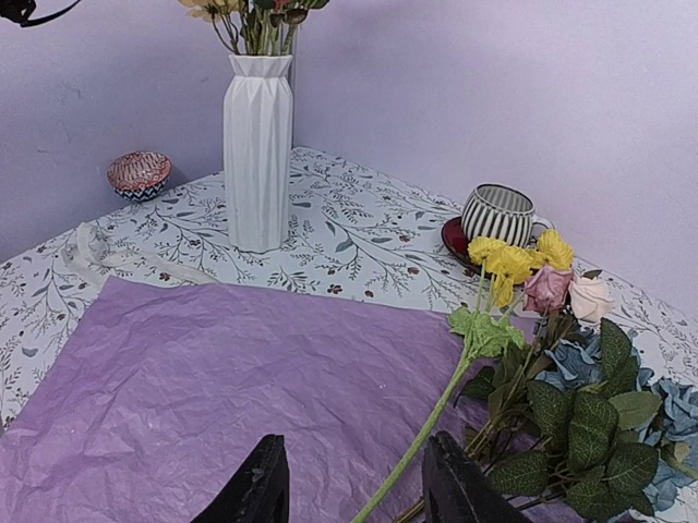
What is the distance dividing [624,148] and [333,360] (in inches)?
18.64

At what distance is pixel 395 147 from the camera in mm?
668

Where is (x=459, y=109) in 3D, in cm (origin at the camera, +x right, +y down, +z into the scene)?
(17.7, -24.5, 55.2)

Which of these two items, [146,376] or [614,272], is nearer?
[146,376]

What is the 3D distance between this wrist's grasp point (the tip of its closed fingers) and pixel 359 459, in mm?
187

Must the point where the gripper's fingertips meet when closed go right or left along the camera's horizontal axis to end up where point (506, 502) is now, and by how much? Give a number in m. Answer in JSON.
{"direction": "right", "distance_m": 0.029}

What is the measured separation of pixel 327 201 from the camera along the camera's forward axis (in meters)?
0.597

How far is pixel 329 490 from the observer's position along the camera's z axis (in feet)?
0.754

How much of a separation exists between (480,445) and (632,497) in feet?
0.406

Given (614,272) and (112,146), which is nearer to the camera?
(614,272)

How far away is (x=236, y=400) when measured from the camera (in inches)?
11.28

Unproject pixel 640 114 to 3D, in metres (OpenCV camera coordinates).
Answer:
(0.392, -0.196, 0.368)

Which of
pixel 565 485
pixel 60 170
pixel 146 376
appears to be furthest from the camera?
pixel 60 170

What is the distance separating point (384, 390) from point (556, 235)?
0.307 meters

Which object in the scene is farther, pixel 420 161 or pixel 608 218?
pixel 420 161

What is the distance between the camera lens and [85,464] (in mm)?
210

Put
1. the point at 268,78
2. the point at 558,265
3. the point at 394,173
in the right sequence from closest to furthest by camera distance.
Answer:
the point at 268,78 < the point at 558,265 < the point at 394,173

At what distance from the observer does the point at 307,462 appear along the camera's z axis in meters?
0.247

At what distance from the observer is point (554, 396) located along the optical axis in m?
0.208

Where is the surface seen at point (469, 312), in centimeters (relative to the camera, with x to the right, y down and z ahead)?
(13.2, 5.8, 39.5)

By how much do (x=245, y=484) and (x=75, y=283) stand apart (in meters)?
0.454

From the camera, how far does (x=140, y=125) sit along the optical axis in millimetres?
565

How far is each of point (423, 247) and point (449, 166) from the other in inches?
7.65

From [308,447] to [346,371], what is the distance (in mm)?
84

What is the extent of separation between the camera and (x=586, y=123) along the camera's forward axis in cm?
42.9

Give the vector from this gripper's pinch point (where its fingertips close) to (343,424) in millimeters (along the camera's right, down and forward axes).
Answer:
(-8, 79, 185)

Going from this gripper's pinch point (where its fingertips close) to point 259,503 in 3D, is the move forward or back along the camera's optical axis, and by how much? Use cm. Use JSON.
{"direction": "back", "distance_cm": 2.7}
